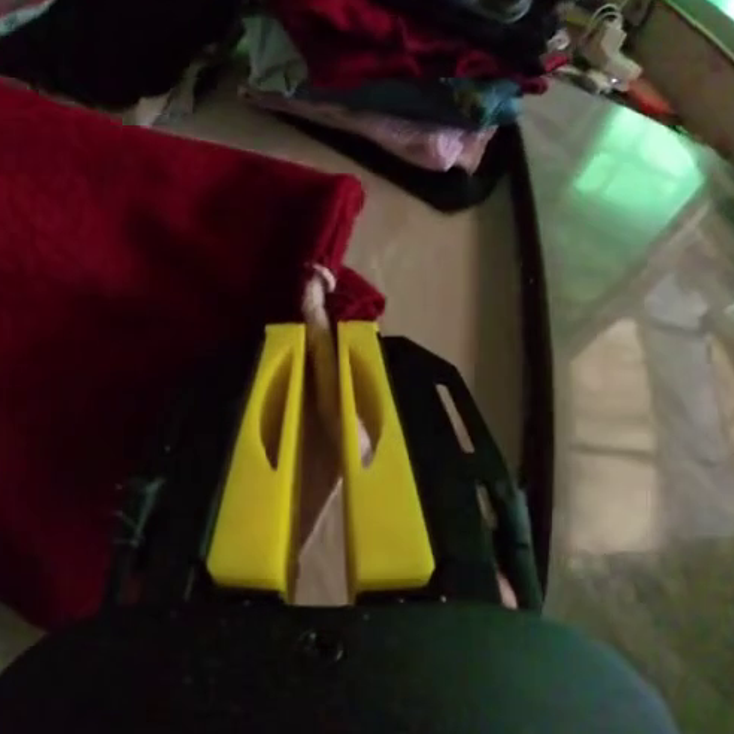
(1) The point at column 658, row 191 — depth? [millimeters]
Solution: 502 mm
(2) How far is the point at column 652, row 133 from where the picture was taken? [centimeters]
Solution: 58.9 cm
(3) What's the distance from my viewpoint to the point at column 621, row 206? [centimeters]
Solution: 46.2 cm
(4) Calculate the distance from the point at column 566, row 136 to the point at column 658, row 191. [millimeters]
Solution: 160 mm
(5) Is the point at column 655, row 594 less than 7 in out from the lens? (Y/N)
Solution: N
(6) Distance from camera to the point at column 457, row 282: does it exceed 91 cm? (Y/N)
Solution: N
